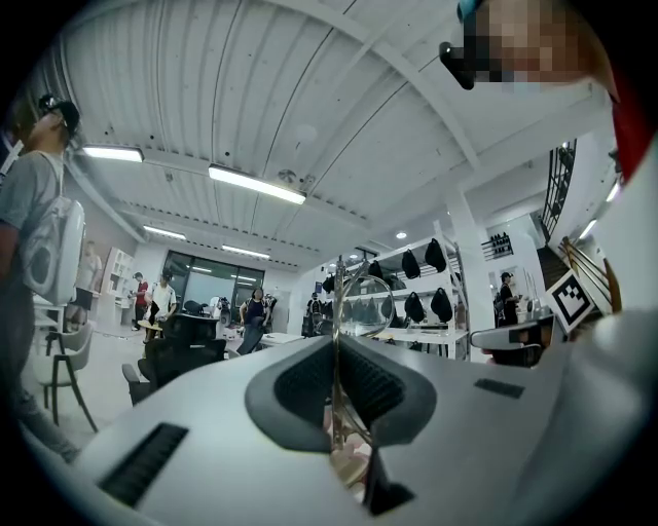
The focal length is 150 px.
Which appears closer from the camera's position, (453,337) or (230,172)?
(453,337)

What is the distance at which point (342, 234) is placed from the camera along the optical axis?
11.039ft

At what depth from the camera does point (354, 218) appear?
262.7cm

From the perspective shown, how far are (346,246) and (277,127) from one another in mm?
2597

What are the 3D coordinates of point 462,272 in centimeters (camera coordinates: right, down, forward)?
(135.7, 12.1, 134.8)

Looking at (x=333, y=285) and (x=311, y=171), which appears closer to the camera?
(x=311, y=171)

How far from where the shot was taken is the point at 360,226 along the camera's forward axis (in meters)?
2.65

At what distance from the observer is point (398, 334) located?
1319mm

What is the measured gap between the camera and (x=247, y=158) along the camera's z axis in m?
1.58

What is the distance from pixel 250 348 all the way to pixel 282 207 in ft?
7.24

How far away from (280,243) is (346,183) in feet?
8.14

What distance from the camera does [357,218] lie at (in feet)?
8.75

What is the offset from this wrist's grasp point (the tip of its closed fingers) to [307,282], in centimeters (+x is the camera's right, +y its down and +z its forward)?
(-85.6, 65.8, 512.1)

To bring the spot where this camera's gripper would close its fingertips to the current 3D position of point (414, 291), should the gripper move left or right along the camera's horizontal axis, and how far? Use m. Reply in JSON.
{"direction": "right", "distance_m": 0.725}

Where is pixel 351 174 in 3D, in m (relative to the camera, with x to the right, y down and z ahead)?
(0.238, -1.131, 1.842)

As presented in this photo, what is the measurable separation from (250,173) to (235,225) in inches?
66.02

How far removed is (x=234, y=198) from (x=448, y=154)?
3.15 meters

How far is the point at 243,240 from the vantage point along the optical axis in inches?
136.18

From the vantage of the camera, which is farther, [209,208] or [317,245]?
[317,245]

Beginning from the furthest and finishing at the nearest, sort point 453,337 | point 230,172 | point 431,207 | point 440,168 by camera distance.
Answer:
point 431,207 > point 440,168 > point 230,172 > point 453,337

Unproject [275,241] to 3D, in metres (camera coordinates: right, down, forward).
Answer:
(-1.458, -0.492, 3.763)

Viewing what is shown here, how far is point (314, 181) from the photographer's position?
1.98 m

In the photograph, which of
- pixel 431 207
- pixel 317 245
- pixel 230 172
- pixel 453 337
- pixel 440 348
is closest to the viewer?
pixel 453 337

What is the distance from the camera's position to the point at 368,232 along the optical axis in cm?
283.1

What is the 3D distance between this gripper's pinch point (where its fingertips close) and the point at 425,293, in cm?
139.4

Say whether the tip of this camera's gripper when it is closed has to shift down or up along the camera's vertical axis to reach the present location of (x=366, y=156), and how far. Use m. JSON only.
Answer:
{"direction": "up", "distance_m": 1.271}

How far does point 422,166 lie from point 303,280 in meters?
4.59
